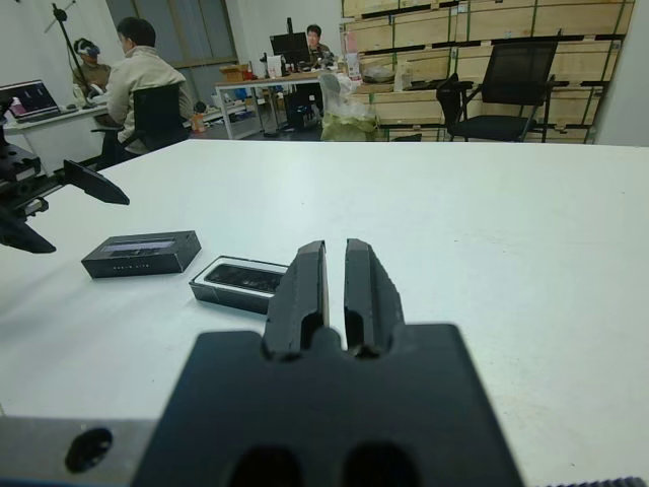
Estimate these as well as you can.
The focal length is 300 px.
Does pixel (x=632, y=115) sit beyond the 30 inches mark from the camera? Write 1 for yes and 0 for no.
1
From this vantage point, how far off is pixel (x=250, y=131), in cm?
It's 402.6 centimeters away.
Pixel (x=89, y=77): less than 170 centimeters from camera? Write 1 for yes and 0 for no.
0
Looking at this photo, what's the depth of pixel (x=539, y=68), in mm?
Looks like 1918 millimeters.
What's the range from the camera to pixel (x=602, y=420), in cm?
I'd say 17.1 centimeters.
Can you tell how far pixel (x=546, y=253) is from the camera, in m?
Somewhere near 0.307 meters.
